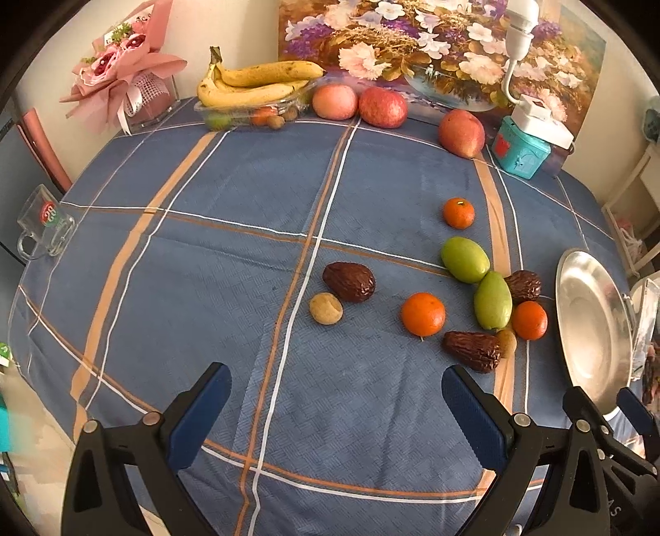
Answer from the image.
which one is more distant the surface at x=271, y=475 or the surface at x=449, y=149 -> The surface at x=449, y=149
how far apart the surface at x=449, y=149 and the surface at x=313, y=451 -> 42.1 cm
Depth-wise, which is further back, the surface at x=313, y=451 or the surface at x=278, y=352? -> The surface at x=278, y=352
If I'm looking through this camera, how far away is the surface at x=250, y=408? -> 18.0 cm
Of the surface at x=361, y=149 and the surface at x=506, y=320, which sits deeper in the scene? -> The surface at x=361, y=149
